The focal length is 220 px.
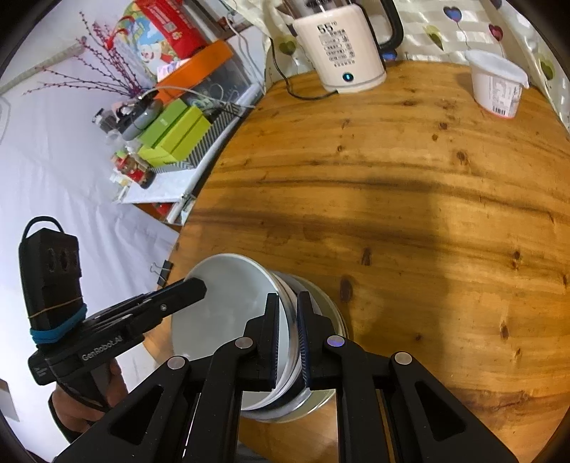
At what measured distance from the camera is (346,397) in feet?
0.165

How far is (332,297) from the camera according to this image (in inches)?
8.32

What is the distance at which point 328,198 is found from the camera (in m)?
0.263

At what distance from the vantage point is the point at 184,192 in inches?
18.35

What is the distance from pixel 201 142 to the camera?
0.477 meters

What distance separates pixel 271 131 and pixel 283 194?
0.175 metres

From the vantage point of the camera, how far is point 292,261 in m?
0.251

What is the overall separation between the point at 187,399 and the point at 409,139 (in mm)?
338

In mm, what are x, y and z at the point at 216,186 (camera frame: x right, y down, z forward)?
(-131, -107, 398)

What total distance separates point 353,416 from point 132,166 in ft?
2.582

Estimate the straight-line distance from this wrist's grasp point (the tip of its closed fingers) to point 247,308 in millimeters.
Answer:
56

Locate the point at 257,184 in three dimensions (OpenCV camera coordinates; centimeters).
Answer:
(-4.2, -9.1, 33.8)

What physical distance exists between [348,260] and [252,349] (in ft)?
0.545

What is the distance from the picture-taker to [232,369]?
64 mm

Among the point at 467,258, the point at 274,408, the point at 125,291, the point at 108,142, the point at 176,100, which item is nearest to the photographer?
the point at 274,408

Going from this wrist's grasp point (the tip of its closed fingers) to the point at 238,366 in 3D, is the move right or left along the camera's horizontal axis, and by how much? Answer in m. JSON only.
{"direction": "left", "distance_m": 0.017}

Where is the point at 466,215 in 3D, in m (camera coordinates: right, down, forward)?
(0.192, -0.028, 0.171)

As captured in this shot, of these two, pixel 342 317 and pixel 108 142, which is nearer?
pixel 342 317

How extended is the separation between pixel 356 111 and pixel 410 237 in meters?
0.247

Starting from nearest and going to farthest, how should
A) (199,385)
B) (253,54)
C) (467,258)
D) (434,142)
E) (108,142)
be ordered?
(199,385) < (467,258) < (434,142) < (253,54) < (108,142)

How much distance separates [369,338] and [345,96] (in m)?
0.408

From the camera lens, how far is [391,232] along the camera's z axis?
20.9 cm

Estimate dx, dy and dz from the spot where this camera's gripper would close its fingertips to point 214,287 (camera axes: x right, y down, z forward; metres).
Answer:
(-0.058, 0.001, 0.040)

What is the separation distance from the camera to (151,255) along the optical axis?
3.530ft

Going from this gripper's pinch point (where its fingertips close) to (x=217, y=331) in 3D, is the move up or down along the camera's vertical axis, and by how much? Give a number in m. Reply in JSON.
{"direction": "down", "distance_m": 0.040}

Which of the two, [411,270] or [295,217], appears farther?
[295,217]

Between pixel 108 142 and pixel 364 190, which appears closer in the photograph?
pixel 364 190
